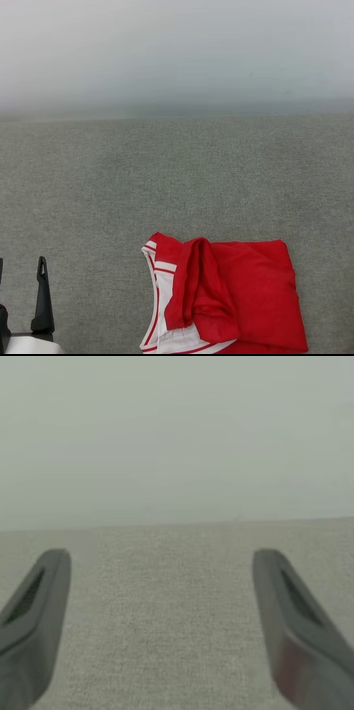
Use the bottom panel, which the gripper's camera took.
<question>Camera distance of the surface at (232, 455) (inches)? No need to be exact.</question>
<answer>25 inches or so.</answer>
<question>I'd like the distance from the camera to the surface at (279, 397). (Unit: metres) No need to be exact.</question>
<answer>Roughly 0.60 metres.</answer>
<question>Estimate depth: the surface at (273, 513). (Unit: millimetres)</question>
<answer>Maybe 662 millimetres.</answer>
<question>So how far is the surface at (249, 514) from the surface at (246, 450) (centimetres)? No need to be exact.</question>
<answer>I get 9 centimetres.</answer>
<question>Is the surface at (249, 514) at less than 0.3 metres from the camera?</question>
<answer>No.</answer>
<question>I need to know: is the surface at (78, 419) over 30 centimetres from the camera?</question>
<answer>Yes.</answer>
